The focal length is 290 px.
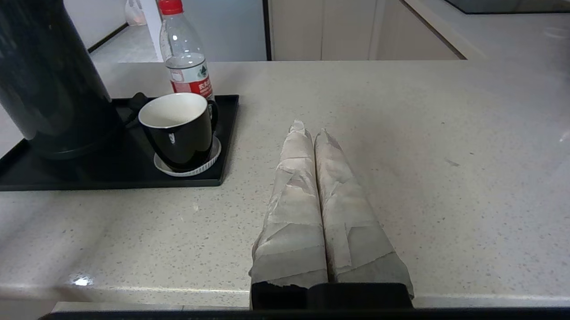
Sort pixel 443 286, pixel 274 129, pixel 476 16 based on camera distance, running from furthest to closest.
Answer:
pixel 476 16 > pixel 274 129 > pixel 443 286

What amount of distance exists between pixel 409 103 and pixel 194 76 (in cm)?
40.3

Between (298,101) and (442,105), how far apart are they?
0.282 m

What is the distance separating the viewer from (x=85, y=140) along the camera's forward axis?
0.459m

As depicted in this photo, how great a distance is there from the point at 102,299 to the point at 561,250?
53.5cm

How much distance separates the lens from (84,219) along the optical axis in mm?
376

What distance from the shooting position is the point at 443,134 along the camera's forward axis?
0.498 m

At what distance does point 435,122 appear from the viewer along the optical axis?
522 mm

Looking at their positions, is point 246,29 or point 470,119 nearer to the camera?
point 470,119

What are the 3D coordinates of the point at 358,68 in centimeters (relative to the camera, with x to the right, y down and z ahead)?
(17.2, -21.6, 67.8)

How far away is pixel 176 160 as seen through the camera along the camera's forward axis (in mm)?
407

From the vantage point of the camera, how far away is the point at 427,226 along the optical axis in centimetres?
36.5

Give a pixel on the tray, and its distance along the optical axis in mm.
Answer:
[106, 175], 429 mm

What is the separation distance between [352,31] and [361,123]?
1.563 meters

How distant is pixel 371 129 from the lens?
0.506 metres

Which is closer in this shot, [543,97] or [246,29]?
[543,97]

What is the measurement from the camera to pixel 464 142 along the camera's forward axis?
482mm

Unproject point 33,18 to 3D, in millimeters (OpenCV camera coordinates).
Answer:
(-316, -178, 363)
